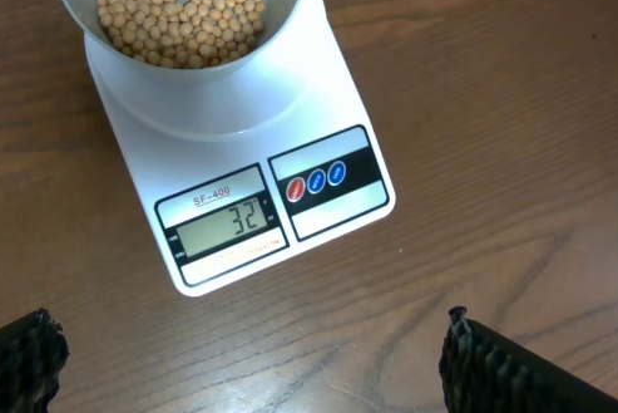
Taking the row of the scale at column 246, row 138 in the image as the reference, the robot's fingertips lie below it.
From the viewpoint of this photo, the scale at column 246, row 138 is 248 millimetres away.
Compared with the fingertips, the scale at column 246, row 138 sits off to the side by 6 millimetres to the left.
